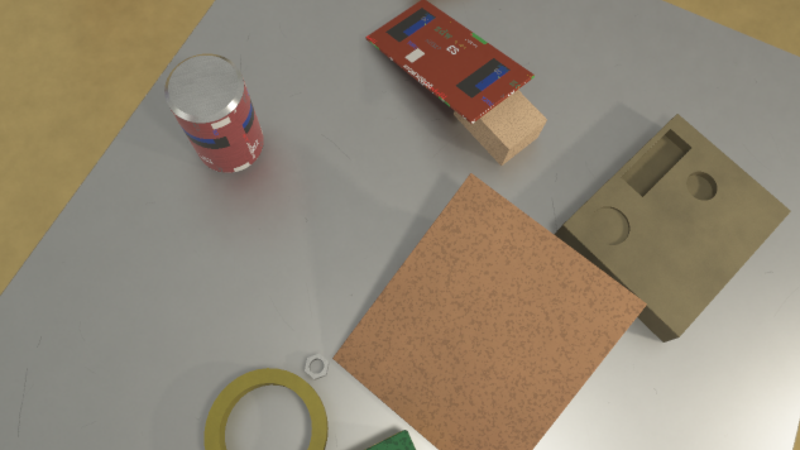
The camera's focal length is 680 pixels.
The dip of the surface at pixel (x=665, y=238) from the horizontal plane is 0 deg.
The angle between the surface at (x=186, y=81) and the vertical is 90 deg.
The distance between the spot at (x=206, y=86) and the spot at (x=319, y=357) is 254 mm.
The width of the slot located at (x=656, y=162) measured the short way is 28 mm.
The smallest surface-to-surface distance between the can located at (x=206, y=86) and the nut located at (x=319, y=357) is 194 mm.
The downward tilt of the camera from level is 73 deg.
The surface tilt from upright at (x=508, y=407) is 67 deg.
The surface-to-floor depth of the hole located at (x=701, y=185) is 10 mm.
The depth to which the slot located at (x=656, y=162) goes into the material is 15 mm.
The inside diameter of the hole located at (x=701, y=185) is 30 mm.
